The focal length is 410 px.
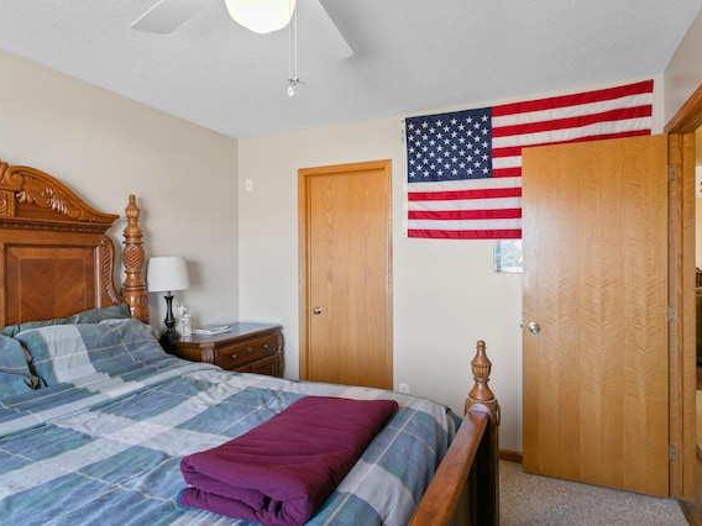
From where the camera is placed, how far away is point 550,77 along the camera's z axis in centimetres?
248

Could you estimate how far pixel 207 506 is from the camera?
3.35 feet

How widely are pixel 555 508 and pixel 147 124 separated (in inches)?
143

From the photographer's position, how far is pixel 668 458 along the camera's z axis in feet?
7.41

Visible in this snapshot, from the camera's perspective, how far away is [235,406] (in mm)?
1738

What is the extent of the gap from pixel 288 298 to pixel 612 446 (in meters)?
2.60

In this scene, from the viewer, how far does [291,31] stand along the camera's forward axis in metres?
2.02

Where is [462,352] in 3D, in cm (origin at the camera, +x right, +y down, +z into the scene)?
(82, 66, 297)

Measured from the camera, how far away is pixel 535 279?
253cm

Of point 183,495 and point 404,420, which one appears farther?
point 404,420

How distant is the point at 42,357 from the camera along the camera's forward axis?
6.61ft

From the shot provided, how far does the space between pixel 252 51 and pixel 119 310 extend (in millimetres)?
1800

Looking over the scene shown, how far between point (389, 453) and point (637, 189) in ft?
6.90

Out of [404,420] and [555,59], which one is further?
[555,59]

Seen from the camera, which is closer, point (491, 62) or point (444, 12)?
point (444, 12)

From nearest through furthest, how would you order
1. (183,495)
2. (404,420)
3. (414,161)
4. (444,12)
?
(183,495) → (404,420) → (444,12) → (414,161)

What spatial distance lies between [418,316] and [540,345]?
912 millimetres

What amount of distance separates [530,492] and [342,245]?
217 centimetres

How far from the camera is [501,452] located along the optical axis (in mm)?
2797

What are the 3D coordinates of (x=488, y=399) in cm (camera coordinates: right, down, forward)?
(56, 56, 165)

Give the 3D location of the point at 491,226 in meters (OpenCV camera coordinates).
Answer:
(0.99, -0.26, 2.85)

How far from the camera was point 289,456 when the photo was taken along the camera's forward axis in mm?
1132

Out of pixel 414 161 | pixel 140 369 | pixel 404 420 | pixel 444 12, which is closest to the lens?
pixel 404 420
